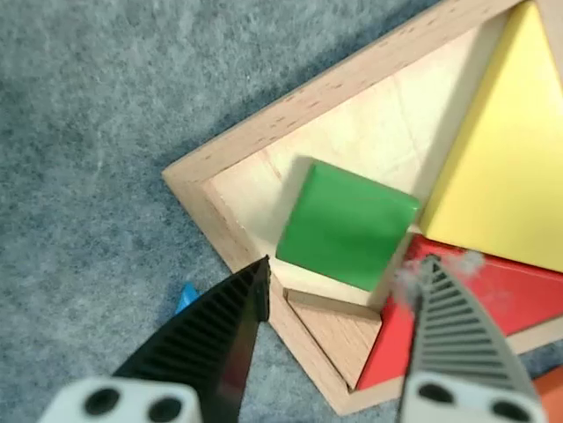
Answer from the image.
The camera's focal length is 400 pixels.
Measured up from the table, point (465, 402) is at 72 millimetres.
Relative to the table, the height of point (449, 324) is 50 millimetres.
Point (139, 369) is 63 millimetres above the table.
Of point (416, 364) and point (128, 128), point (128, 128) is lower.
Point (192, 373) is 62 millimetres above the table.
